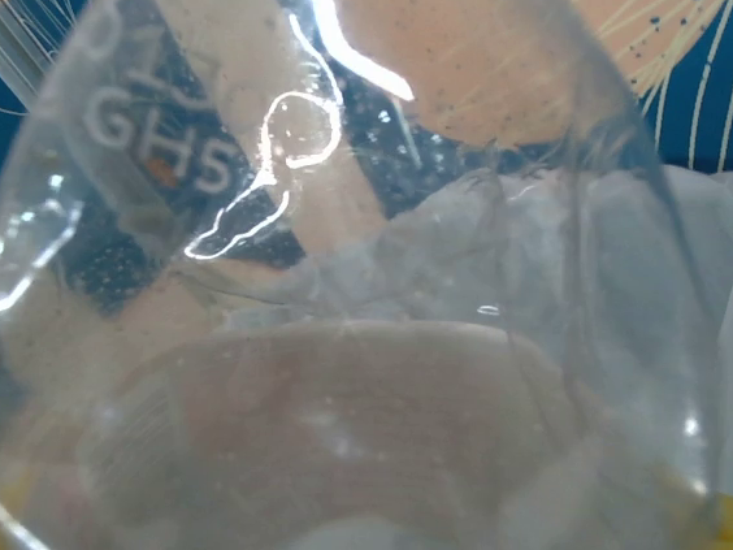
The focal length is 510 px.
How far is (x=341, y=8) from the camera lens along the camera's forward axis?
0.579ft

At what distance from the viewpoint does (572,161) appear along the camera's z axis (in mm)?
159

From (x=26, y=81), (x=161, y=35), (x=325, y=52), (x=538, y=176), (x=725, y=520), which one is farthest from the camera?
(x=26, y=81)

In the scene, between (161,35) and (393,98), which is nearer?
(393,98)

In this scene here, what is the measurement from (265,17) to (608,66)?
0.428 feet

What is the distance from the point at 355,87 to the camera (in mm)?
185

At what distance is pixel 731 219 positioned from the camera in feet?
0.536

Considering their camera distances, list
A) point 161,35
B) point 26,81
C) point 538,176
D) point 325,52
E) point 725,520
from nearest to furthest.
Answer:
point 725,520
point 538,176
point 325,52
point 161,35
point 26,81

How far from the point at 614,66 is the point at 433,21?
78mm

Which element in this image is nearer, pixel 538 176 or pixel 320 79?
pixel 538 176

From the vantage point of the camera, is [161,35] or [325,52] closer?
[325,52]

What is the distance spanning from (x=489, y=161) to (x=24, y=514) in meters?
0.154

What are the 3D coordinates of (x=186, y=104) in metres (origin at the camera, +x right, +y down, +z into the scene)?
(-0.073, -0.069, 0.206)

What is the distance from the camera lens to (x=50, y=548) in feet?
0.191

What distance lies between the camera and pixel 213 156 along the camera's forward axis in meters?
0.203

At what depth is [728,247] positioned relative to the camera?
0.168 metres

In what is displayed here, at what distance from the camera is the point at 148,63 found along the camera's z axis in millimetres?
209

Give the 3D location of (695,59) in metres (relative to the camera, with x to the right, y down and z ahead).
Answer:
(0.112, -0.073, 0.176)

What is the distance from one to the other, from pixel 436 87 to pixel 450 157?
2.4 centimetres

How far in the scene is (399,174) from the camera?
182 millimetres

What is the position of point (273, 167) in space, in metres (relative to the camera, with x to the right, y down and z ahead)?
(-0.036, -0.041, 0.194)

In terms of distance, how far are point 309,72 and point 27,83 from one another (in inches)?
18.70

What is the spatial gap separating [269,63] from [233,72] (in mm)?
16
